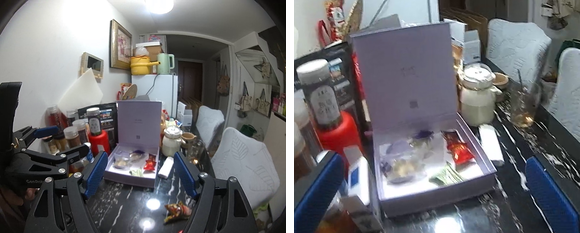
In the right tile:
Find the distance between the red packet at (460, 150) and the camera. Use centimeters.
It's roughly 48.2 cm from the lens.
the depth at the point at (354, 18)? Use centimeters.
The point at (354, 18) sits about 67.3 cm away.
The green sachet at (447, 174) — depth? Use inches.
Depth: 17.9 in.
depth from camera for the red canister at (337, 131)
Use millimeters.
About 372 mm.
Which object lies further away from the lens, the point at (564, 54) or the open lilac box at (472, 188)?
It would be the point at (564, 54).
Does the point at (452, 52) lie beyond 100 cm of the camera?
no
